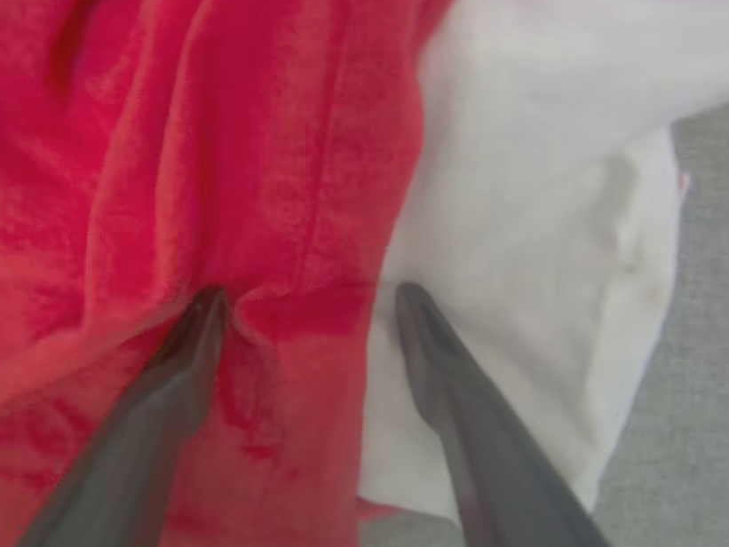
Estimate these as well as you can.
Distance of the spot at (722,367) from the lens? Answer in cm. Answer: 11.3
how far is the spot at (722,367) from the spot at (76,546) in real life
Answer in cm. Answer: 14.1
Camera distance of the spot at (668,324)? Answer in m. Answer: 0.111
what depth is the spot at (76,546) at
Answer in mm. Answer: 51
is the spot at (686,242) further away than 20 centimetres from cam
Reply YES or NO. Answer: NO.
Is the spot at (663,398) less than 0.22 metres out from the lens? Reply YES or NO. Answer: YES.
